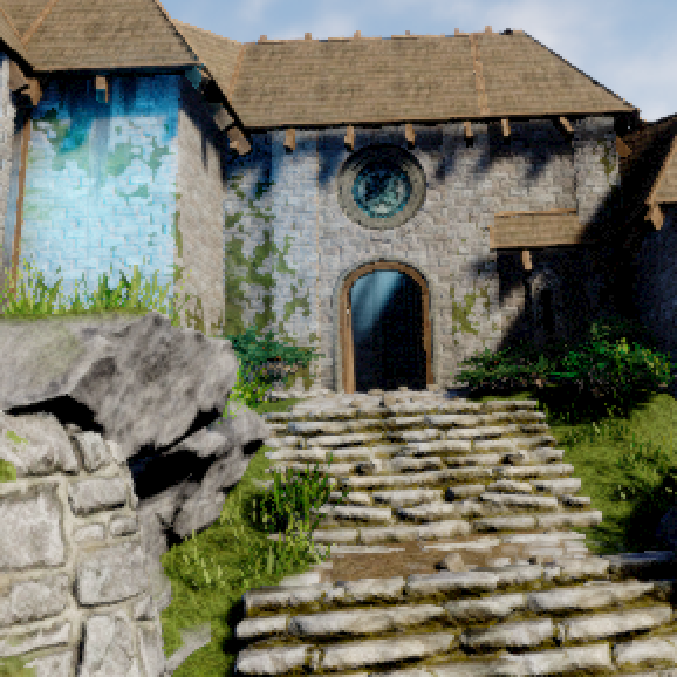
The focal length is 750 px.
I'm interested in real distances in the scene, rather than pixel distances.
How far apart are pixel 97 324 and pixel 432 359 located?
11.0m

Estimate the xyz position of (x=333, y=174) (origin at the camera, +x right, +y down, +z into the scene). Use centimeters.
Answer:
(-3, -373, 1667)

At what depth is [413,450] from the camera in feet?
37.3

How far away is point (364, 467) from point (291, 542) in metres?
2.05

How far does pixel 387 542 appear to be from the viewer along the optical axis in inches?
385

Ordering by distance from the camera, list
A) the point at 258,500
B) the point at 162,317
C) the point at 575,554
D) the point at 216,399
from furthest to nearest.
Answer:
the point at 258,500 > the point at 575,554 > the point at 216,399 > the point at 162,317

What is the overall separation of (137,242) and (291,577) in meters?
7.46

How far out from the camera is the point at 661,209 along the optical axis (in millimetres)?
12401

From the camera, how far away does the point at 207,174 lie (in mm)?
15864

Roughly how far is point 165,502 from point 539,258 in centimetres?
1015

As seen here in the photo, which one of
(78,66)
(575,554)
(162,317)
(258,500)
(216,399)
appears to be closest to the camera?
(162,317)

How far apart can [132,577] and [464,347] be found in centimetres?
1145

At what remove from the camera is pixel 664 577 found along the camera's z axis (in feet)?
26.8

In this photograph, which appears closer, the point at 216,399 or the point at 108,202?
the point at 216,399

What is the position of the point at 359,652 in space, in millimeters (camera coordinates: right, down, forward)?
(267, 2852, 7423)

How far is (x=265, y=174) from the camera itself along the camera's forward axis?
17023mm

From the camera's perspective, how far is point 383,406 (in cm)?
1309

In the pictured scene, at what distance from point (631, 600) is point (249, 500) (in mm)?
4955

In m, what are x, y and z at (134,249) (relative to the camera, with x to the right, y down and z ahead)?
(-3.52, -1.68, 14.03)

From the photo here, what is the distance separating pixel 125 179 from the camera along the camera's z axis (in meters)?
14.2

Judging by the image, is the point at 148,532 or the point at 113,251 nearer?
the point at 148,532

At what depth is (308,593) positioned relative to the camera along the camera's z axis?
8099 mm

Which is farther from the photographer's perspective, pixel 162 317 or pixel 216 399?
pixel 216 399
